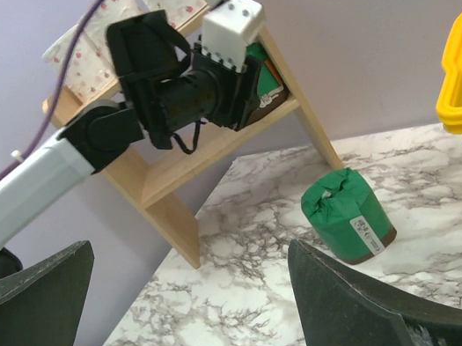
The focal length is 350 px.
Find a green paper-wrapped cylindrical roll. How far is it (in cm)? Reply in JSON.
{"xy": [341, 207], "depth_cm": 50.2}
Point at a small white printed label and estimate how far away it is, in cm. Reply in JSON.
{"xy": [361, 224], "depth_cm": 49.9}
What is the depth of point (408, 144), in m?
0.682
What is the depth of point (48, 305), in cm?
10.7
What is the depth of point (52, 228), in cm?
79.5
